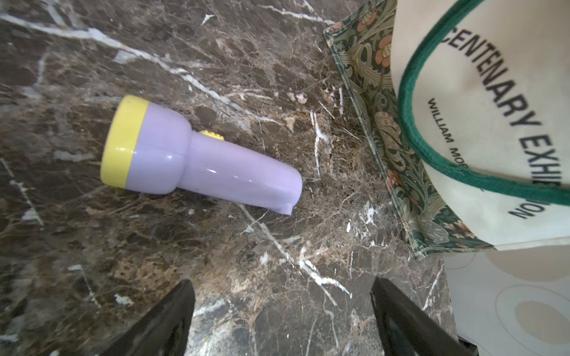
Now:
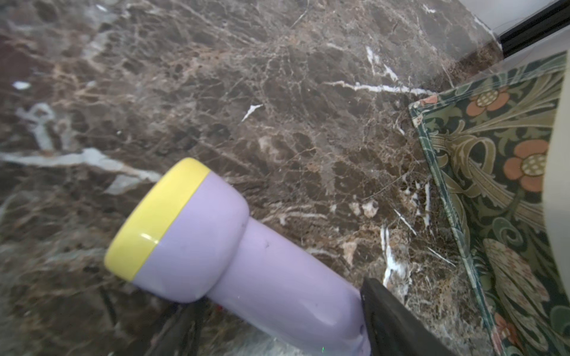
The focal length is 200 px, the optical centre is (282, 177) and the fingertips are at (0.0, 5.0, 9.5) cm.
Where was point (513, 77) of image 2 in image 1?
[377, 0]
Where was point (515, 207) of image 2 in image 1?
[381, 81]
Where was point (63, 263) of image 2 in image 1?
[97, 103]
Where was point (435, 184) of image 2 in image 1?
[345, 88]
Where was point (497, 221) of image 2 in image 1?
[377, 97]
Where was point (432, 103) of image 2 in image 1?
[338, 28]
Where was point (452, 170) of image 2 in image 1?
[355, 77]
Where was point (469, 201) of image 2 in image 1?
[365, 95]
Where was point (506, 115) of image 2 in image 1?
[375, 25]
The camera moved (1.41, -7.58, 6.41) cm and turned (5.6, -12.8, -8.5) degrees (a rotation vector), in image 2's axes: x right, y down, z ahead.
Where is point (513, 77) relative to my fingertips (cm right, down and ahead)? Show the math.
Same point in image 1: (377, 0)
Lens distortion: small
With the camera's turn undone = (377, 0) rotated by (-5.6, 12.8, 8.5) degrees = (456, 28)
Parallax in x = 456 - 513 = -57 px
Pixels from centre = 456 - 282 = 174 px
Depth = (focal length · move right - pixels from centre · move ahead) / parallax = (200 · 1.41 - 174 · 6.41) / (-57) = (282 - 1115.34) / (-57) = -833.34 / (-57) = 14.6 cm
Right of the camera ≈ 17.0 cm
Down from the camera ≈ -6.9 cm
Offset = (right, down, depth) - fingertips = (17.0, -6.9, 14.6) - (0.0, 5.0, 9.5) = (17.0, -11.9, 5.1) cm
If I closed now, would that point be between the fingertips? no
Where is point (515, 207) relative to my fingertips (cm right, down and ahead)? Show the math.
Same point in image 1: (381, 81)
Lens distortion: small, but non-square pixels can throw off triangulation
Depth ≈ 14.1 cm
Right of the camera = (x - centre x) · depth / focal length = (515 - 282) · 14.1 / 200 = 16.4 cm
Down from the camera = (y - centre y) · depth / focal length = (207 - 177) · 14.1 / 200 = 2.1 cm
Offset = (right, down, depth) - fingertips = (16.4, 2.1, 14.1) - (0.0, 5.0, 9.5) = (16.4, -2.9, 4.6) cm
If I closed now, would that point be between the fingertips? no
